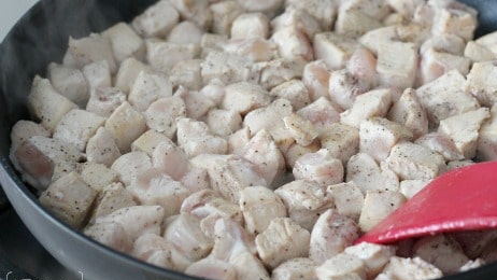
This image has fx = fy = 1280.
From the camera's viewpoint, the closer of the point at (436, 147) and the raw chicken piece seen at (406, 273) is the raw chicken piece seen at (406, 273).
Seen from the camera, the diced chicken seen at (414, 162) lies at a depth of 56.2 centimetres.
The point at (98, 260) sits 48.7 centimetres from the camera.
